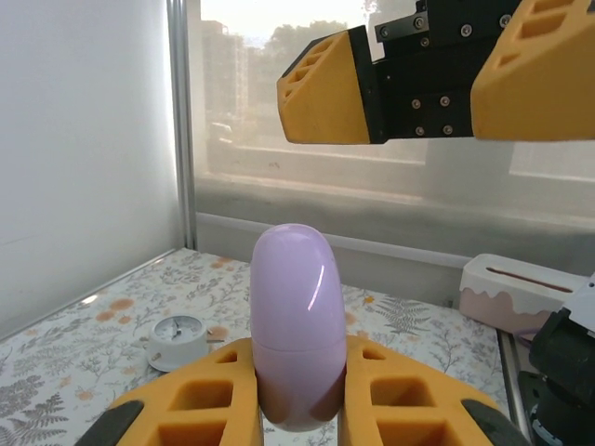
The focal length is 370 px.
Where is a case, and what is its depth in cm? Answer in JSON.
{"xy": [297, 316], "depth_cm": 7.1}
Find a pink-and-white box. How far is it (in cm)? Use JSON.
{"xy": [521, 293], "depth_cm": 58.6}
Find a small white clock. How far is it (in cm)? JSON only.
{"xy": [177, 336], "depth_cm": 52.7}
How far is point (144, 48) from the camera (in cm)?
77.9
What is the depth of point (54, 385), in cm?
47.6
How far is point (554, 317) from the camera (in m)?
0.391
